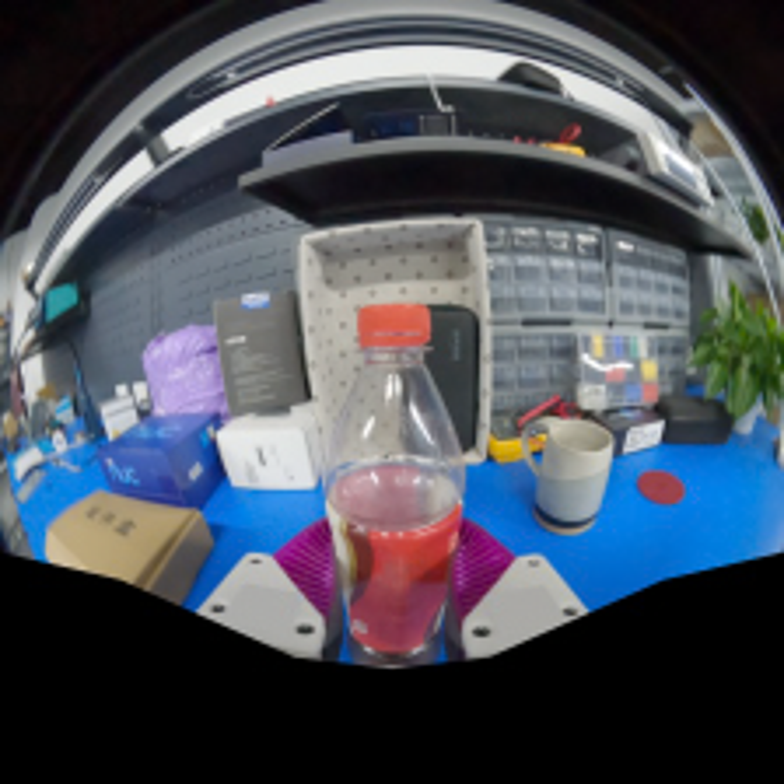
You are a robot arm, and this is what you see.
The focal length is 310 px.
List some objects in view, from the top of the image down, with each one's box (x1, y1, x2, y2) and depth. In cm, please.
1. beige fabric storage bin: [298, 217, 494, 462], 44.9 cm
2. dark gray box: [214, 290, 308, 416], 45.2 cm
3. black case: [427, 304, 480, 452], 39.4 cm
4. purple plastic bag: [144, 326, 228, 420], 45.6 cm
5. white box: [217, 406, 322, 490], 39.8 cm
6. blue box: [98, 413, 224, 508], 30.0 cm
7. beige ceramic mug: [522, 416, 612, 536], 24.6 cm

